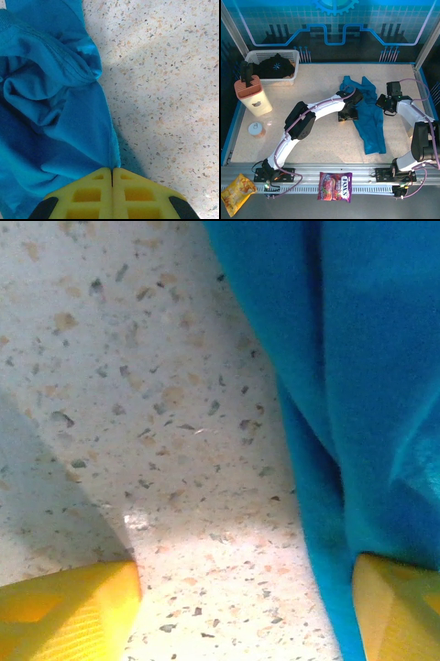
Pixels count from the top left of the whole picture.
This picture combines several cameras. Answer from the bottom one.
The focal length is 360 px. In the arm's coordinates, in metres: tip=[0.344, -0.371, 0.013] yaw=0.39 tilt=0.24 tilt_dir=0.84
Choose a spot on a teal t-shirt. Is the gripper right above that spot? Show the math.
Teal t-shirt: at (421, 386)
Spot straight below the gripper: (241, 568)
Error right in the image ≈ 0.034 m
Error up in the image ≈ 0.050 m
Image right, in the arm's axes = (cos(yaw), sin(yaw)) = (cos(0.39), sin(0.39)) = (0.925, 0.380)
Image up, in the arm's axes = (-sin(yaw), cos(yaw)) = (-0.380, 0.925)
Move = error right × image right + error up × image up = 0.034 × (0.925, 0.380) + 0.050 × (-0.380, 0.925) = (0.012, 0.059) m
Goal = tip + move = (0.344, -0.371) + (0.012, 0.059) = (0.356, -0.312) m
Distance to move = √(0.012² + 0.059²) = 0.060 m
Lined up (within 0.02 m)? 0.060 ≥ 0.02, so no
